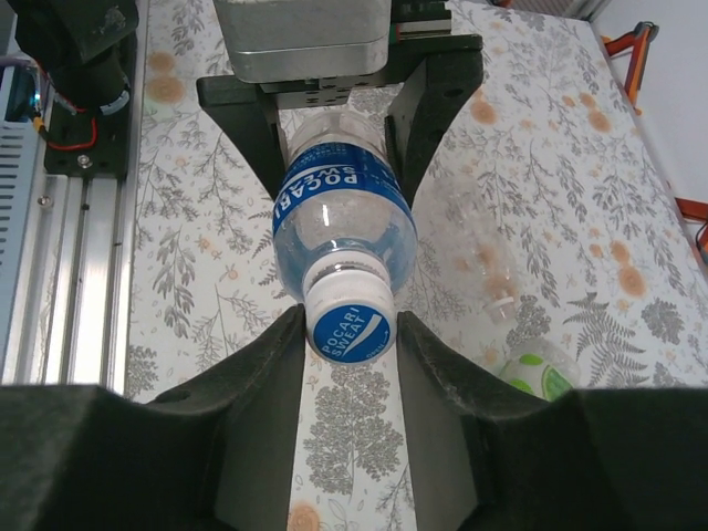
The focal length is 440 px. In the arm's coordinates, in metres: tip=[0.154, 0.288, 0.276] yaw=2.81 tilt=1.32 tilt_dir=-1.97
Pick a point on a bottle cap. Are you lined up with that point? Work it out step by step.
Bottle cap: pixel (350, 310)
Spot straight below the gripper: (351, 319)
Gap right in the image ~ -0.005 m
Gap up in the image ~ -0.002 m
Image right, in the arm's axes = (cos(yaw), sin(yaw)) = (cos(2.81), sin(2.81)) = (-0.946, 0.326)
Image up, in the arm's axes = (-sin(yaw), cos(yaw)) = (-0.326, -0.946)
Move = gap right * image right + gap up * image up = -0.005 * (-0.946, 0.326) + (-0.002) * (-0.326, -0.946) = (0.005, 0.000) m
Target = tip + move = (0.154, 0.288) + (0.005, 0.000) = (0.159, 0.288) m
Length of the move = sqrt(0.005**2 + 0.000**2) = 0.005 m
Lined up (within 0.02 m)? 0.005 < 0.02, so yes
